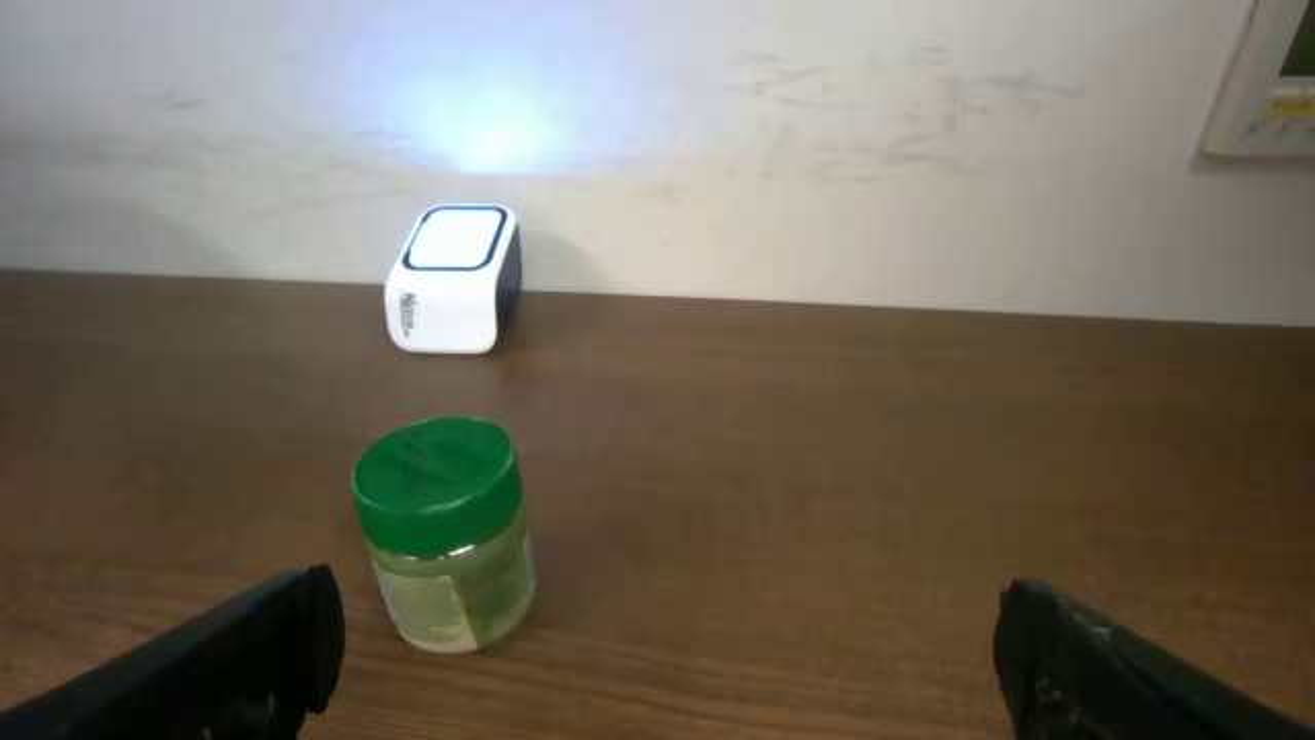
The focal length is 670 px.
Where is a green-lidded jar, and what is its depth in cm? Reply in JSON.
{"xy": [436, 475], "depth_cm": 26.4}
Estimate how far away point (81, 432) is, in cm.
45.1
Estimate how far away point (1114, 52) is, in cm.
49.6
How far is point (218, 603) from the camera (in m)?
0.319
